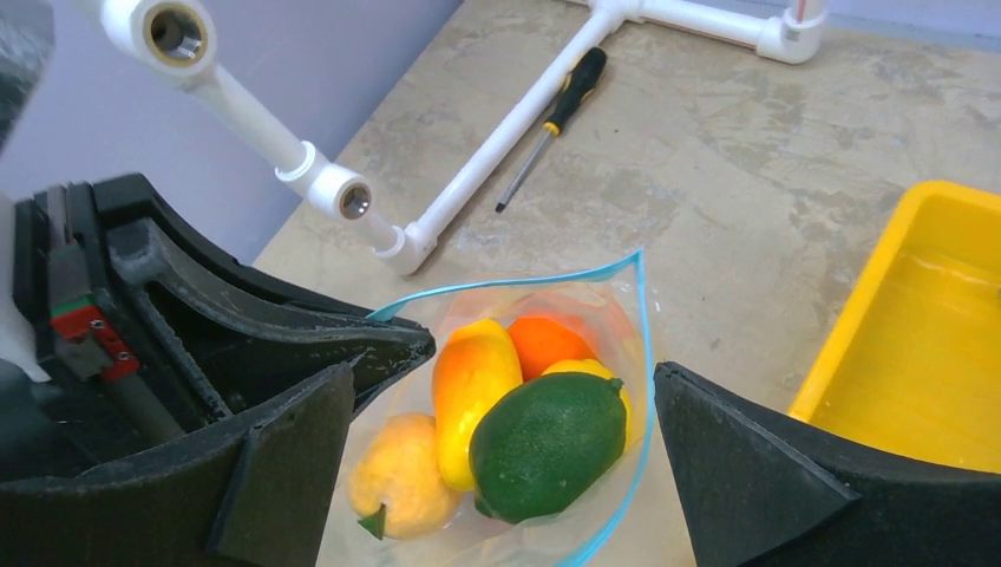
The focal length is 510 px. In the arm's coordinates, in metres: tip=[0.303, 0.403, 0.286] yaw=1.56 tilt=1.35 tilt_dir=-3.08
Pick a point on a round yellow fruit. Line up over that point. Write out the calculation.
Round yellow fruit: pixel (405, 504)
Going straight down, the gripper lands at: (574, 453)
Gap right in the picture ≈ -0.114 m
Gap up in the picture ≈ -0.010 m
Picture right, in the arm's axes = (cos(yaw), sin(yaw)) = (cos(1.56), sin(1.56)) = (0.011, 1.000)
Picture up, in the arm's axes = (-sin(yaw), cos(yaw)) = (-1.000, 0.011)
Move = gap right × picture right + gap up × picture up = -0.114 × (0.011, 1.000) + (-0.010) × (-1.000, 0.011) = (0.009, -0.114) m
Goal = tip + move = (0.303, 0.403) + (0.009, -0.114) = (0.312, 0.289) m
Length of the move = √(0.009² + (-0.114)²) = 0.114 m
Already lined up (within 0.02 m)? 0.114 ≥ 0.02, so no
